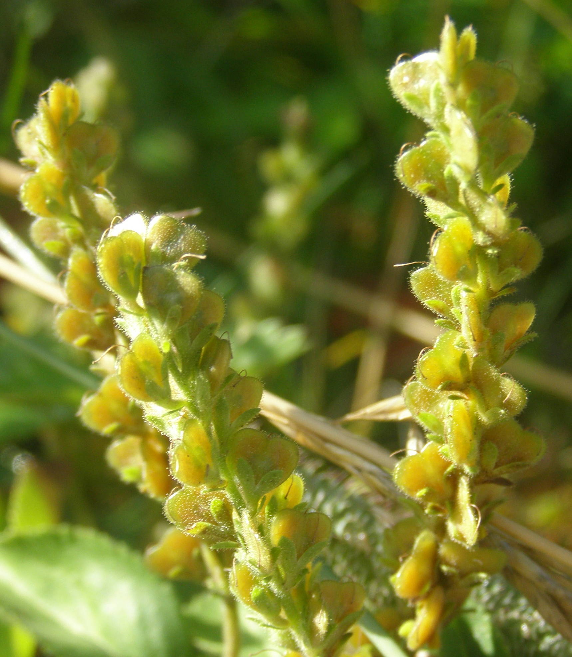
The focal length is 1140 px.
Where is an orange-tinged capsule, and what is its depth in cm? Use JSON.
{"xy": [417, 567], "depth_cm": 7.5}
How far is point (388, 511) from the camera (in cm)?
8.9
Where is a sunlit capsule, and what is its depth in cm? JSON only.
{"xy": [462, 435], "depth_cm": 7.0}
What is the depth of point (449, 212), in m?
0.07
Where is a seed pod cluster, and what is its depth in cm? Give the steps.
Position in the image: (465, 319)
Opposite edges: (433, 646), (470, 29)
Apparent size = √((470 - 433)² + (646 - 29)²) = 618 px
Actual size ≈ 3.8 cm
Distance from the camera = focal length × actual size / apparent size = 1140 × 3.8 / 618 = 7.0 cm
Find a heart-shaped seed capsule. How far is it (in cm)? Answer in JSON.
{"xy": [425, 475], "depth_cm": 7.3}
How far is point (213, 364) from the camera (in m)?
0.07
